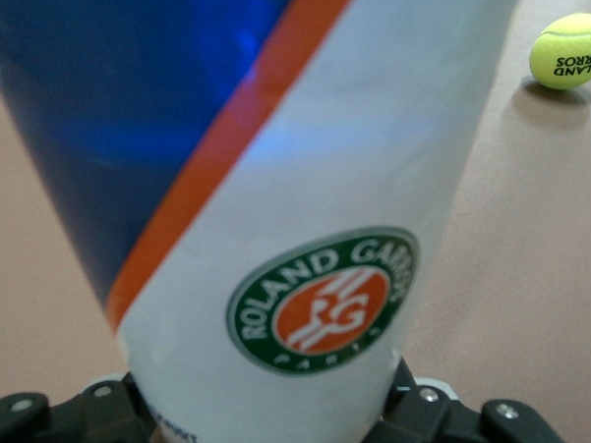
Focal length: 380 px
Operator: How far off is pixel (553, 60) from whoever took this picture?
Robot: 0.352 metres
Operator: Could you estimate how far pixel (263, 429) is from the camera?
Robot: 0.093 metres
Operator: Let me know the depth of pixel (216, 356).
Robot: 0.079 metres
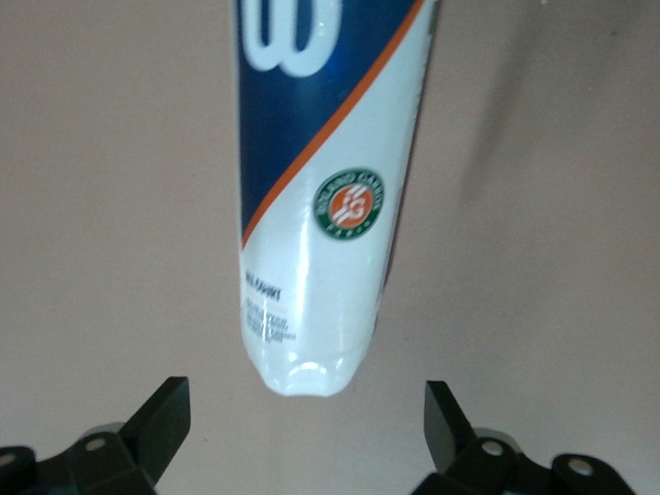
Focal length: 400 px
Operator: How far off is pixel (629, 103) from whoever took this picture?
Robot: 0.182 metres
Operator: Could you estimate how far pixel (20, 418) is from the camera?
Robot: 0.392 metres
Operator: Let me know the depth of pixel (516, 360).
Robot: 0.270 metres
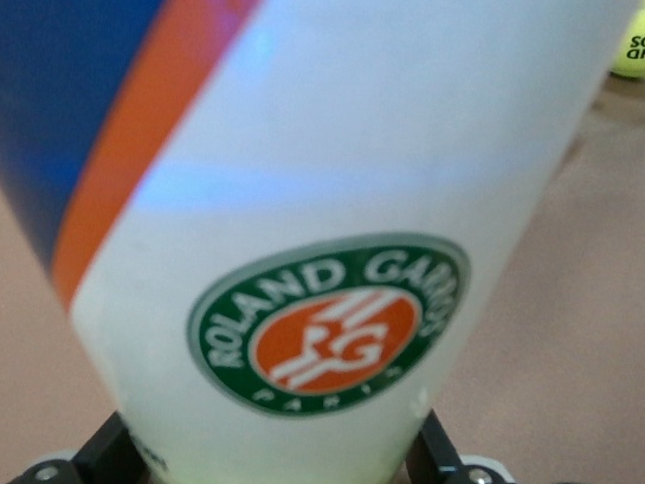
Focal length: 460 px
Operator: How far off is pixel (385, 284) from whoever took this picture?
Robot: 0.062 metres
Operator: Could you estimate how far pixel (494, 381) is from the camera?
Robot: 0.176 metres
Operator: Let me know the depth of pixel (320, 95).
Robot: 0.052 metres
